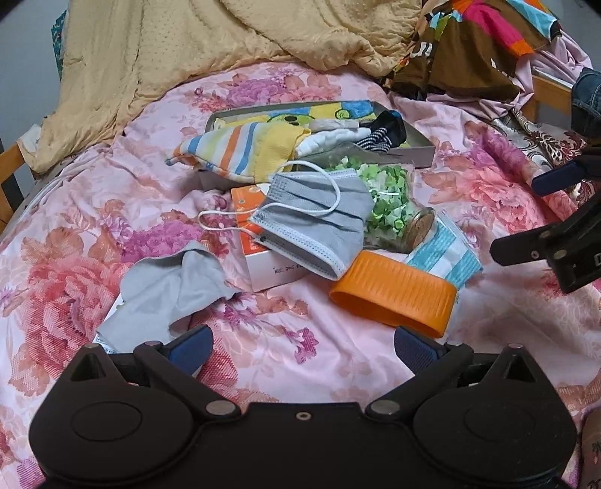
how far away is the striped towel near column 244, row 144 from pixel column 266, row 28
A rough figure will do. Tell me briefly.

Estimated: 501 millimetres.

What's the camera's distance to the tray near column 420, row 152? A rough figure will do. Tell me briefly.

It's about 373 millimetres away.

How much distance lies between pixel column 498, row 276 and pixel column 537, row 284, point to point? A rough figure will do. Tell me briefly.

Approximately 48 millimetres.

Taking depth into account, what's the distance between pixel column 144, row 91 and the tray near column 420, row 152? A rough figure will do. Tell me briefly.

roughly 629 millimetres

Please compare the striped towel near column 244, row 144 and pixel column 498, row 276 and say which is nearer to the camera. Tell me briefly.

Going with pixel column 498, row 276.

